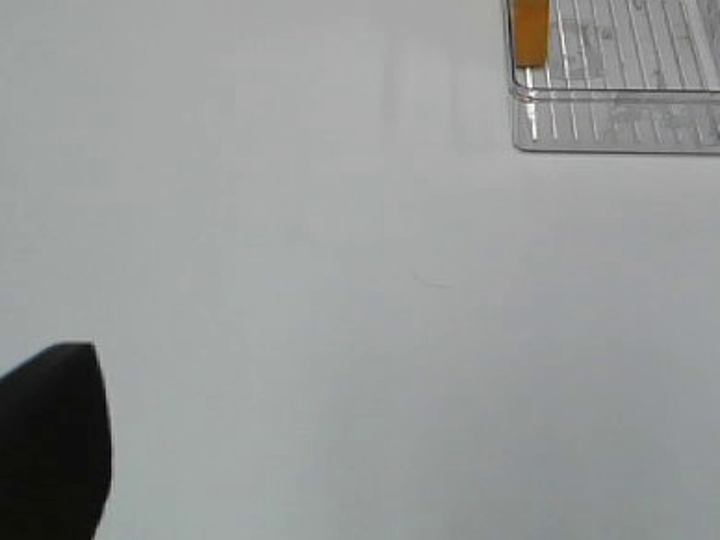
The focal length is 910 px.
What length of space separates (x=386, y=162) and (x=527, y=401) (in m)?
0.15

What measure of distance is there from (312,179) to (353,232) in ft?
0.13

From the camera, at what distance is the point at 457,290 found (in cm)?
42.3

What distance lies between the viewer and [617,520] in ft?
1.18

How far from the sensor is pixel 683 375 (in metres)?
0.39

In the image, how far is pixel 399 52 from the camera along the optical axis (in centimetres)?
51.5

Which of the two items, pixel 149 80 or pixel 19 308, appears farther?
pixel 149 80

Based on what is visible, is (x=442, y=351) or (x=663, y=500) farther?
(x=442, y=351)

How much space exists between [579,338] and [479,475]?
78 millimetres

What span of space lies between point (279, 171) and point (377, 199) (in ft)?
0.17

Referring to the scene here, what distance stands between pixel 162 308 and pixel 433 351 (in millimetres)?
122

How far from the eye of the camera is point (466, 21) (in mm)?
529

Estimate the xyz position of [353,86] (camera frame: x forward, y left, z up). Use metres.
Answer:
(0.500, 0.004, 0.101)

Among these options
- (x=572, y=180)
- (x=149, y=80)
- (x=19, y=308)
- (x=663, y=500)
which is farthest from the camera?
(x=149, y=80)

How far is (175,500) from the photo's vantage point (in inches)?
14.70

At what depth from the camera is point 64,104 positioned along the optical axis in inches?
19.57

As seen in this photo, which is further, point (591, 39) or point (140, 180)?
point (591, 39)

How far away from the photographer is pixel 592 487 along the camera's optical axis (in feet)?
1.21

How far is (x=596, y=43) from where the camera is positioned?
0.52m

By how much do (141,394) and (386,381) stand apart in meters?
0.10

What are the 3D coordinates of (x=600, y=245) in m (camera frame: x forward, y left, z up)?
(0.435, -0.116, 0.011)

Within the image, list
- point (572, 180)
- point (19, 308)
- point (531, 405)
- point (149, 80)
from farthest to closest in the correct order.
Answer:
point (149, 80)
point (572, 180)
point (19, 308)
point (531, 405)

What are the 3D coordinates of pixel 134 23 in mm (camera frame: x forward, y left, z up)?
(534, 131, 143)
